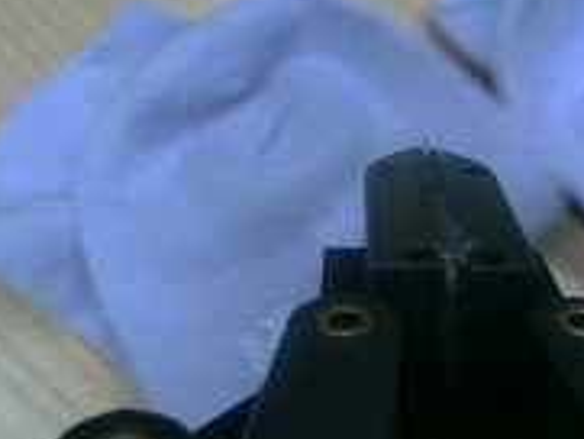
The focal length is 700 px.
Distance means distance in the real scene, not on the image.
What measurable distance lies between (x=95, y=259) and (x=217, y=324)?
0.027 metres

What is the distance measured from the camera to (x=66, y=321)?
0.459 ft

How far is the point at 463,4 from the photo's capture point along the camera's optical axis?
16.1 cm

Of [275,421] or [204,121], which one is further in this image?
[204,121]

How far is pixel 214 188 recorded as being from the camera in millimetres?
132

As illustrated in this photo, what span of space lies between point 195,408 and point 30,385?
0.043 metres

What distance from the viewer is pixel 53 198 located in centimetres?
14.3

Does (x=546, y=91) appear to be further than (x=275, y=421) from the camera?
Yes

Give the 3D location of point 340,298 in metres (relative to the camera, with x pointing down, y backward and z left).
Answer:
(0.008, -0.076, -0.005)

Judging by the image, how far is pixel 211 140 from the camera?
14.3 cm

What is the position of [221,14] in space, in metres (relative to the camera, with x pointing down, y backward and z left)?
(-0.043, -0.146, 0.015)

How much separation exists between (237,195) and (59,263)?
0.129 ft

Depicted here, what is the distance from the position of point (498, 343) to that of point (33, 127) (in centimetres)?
11.4

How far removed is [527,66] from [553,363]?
0.091 metres

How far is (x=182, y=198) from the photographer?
13.1cm

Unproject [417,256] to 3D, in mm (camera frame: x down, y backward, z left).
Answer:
(4, -79, -14)

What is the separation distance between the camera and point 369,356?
67 millimetres

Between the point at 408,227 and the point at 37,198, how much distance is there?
91 millimetres

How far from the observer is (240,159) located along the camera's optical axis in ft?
0.447

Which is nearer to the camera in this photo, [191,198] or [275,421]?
[275,421]

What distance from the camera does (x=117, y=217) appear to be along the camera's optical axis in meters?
0.130
